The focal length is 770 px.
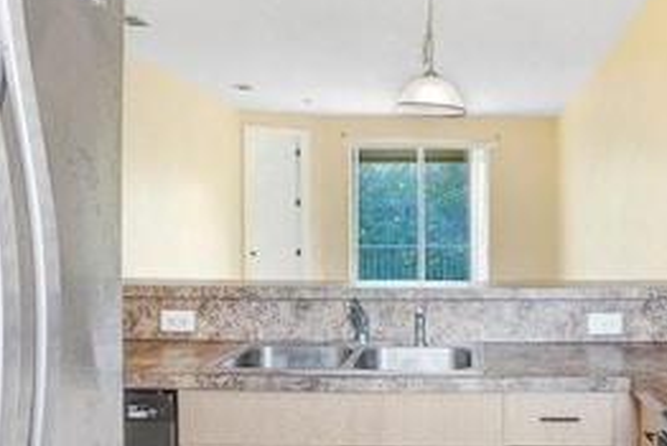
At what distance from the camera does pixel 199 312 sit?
2.83 meters

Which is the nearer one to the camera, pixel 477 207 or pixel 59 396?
pixel 59 396

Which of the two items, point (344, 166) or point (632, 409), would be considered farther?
point (344, 166)

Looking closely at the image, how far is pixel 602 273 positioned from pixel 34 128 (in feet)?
16.3

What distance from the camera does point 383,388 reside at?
2.16 metres

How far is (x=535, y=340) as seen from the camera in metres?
2.55

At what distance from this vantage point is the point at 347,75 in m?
6.24

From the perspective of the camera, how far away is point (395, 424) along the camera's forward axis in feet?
7.08

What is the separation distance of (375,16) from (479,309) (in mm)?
2381

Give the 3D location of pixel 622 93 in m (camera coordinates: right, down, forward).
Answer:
(1.85, -0.83, 4.63)

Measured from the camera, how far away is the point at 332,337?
2.70 meters

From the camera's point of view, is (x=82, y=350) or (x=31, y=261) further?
(x=82, y=350)

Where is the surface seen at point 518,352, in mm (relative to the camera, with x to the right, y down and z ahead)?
(604, 421, 2417)

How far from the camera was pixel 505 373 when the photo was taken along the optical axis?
2.10 meters

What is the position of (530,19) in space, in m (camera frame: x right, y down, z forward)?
(1.17, -1.20, 4.36)

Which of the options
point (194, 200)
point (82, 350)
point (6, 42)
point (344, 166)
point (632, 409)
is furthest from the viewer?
point (344, 166)

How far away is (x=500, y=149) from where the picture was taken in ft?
27.9

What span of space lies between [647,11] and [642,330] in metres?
2.19

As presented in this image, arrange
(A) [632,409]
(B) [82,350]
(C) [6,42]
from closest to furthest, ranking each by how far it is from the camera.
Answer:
(C) [6,42], (B) [82,350], (A) [632,409]

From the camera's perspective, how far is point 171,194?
266 inches

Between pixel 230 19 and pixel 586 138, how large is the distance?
3.10 metres

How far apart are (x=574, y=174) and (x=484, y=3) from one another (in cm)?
326

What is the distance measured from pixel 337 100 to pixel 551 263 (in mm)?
3070
